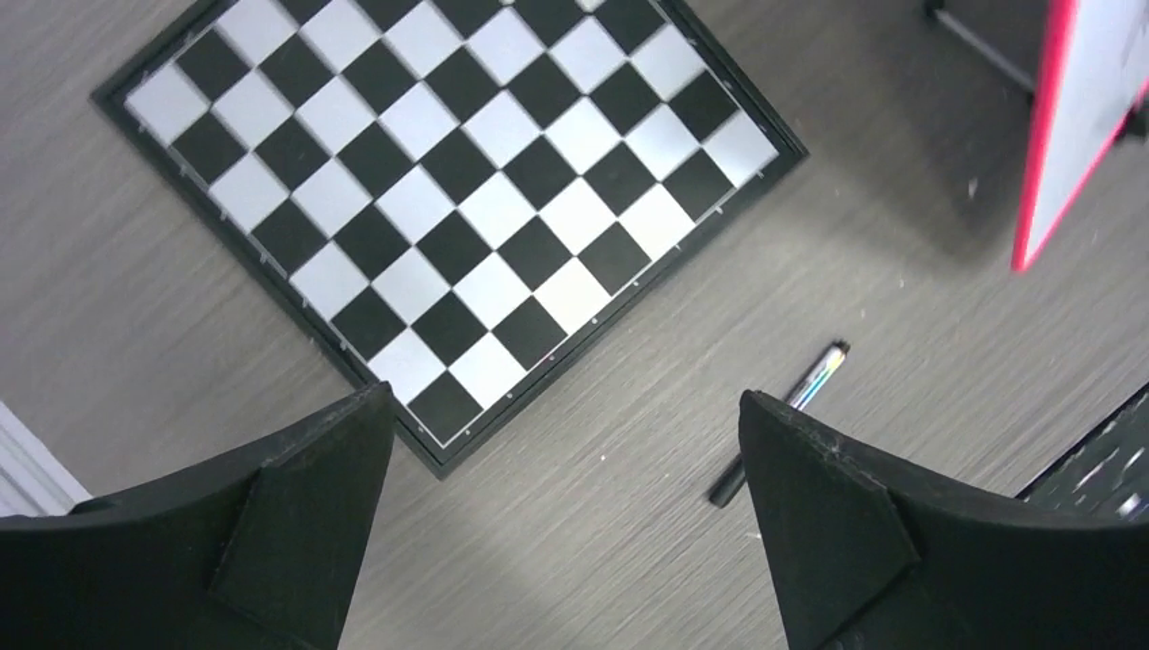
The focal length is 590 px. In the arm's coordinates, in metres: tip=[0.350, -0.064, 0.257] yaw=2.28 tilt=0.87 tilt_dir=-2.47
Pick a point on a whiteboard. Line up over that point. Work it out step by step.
Whiteboard: pixel (1095, 50)
Going straight down, the gripper lands at: (554, 356)
Error right in the image ~ 0.230 m
Error up in the image ~ 0.136 m
Image right, in the arm's axes = (cos(yaw), sin(yaw)) = (cos(2.28), sin(2.28)) = (-0.651, 0.759)
Image up, in the arm's axes = (-sin(yaw), cos(yaw)) = (-0.759, -0.651)
Move = error right * image right + error up * image up = 0.230 * (-0.651, 0.759) + 0.136 * (-0.759, -0.651) = (-0.253, 0.086) m
New position = tip + move = (0.350, -0.064) + (-0.253, 0.086) = (0.097, 0.022) m
Distance to move = sqrt((-0.253)**2 + 0.086**2) = 0.267 m
Lined up before the move (within 0.02 m)? 0.267 >= 0.02, so no
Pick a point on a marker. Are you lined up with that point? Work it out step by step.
Marker: pixel (804, 392)
Going straight down, the gripper lands at: (554, 356)
Error right in the image ~ 0.171 m
Error up in the image ~ -0.027 m
Image right, in the arm's axes = (cos(yaw), sin(yaw)) = (cos(2.28), sin(2.28)) = (-0.651, 0.759)
Image up, in the arm's axes = (-sin(yaw), cos(yaw)) = (-0.759, -0.651)
Move = error right * image right + error up * image up = 0.171 * (-0.651, 0.759) + (-0.027) * (-0.759, -0.651) = (-0.091, 0.147) m
New position = tip + move = (0.350, -0.064) + (-0.091, 0.147) = (0.259, 0.083) m
Distance to move = sqrt((-0.091)**2 + 0.147**2) = 0.173 m
Lined up (within 0.02 m)? 0.173 >= 0.02, so no
